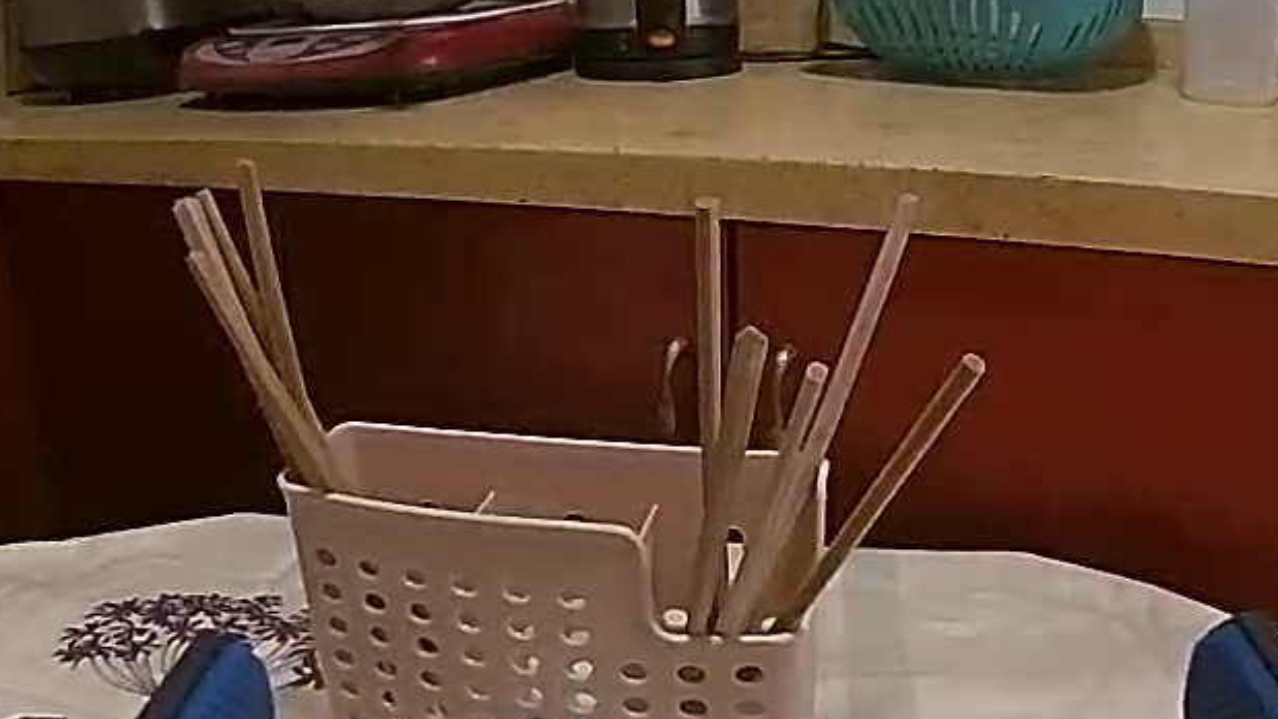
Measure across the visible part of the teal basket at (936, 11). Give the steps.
Physical span ~ 24.6 cm
Edge pixels: (841, 17), (1138, 17)
Apparent span = 1138 - 841 = 297 px
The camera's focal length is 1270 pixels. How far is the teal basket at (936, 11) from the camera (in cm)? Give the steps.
Depth = focal length * physical span / apparent span = 1270 * 24.6 / 297 = 105.2 cm
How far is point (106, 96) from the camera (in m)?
1.169
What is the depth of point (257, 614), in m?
0.612
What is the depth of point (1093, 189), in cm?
65.8
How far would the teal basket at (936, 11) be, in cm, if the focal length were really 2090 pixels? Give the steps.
Depth = focal length * physical span / apparent span = 2090 * 24.6 / 297 = 173.1 cm
